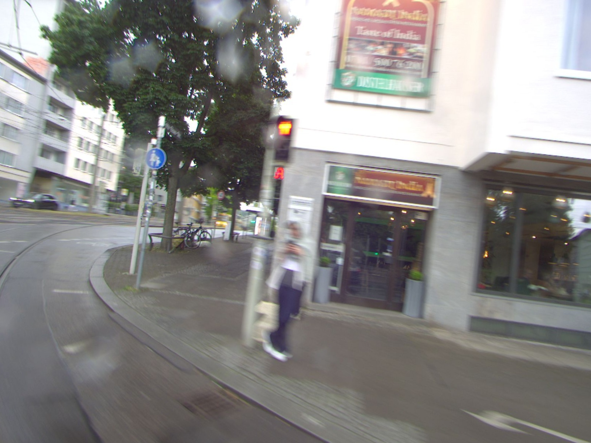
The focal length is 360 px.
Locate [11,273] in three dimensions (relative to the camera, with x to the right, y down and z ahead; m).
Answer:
(-5.52, 0.97, 7.31)

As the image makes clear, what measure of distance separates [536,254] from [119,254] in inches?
691

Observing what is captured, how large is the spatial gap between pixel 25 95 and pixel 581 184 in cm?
5135

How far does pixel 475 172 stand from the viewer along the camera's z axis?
23.6 feet

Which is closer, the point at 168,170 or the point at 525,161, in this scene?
the point at 525,161

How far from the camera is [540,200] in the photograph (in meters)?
8.50

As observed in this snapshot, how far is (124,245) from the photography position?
13692 mm

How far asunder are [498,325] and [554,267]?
44.1 ft

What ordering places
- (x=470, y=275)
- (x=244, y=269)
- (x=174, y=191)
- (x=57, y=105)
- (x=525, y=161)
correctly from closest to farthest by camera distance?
(x=525, y=161) < (x=470, y=275) < (x=244, y=269) < (x=174, y=191) < (x=57, y=105)

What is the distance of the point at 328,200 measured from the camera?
802 centimetres

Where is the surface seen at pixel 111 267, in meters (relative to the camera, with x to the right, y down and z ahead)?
(-4.61, 1.12, 9.31)

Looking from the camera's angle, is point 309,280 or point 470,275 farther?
point 470,275

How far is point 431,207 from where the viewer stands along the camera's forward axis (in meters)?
7.31

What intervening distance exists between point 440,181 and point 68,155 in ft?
174

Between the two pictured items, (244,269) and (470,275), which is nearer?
(470,275)

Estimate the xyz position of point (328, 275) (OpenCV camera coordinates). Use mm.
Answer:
(687, 1069, 7490)

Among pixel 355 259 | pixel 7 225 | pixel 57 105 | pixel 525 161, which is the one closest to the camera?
pixel 525 161

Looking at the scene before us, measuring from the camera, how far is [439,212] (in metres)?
7.26

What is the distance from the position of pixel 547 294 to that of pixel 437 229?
11.0 ft

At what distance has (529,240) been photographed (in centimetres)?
1696

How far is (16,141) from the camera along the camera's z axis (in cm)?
4149

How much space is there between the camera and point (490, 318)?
7.02 meters

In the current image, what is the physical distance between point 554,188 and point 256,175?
18548 mm
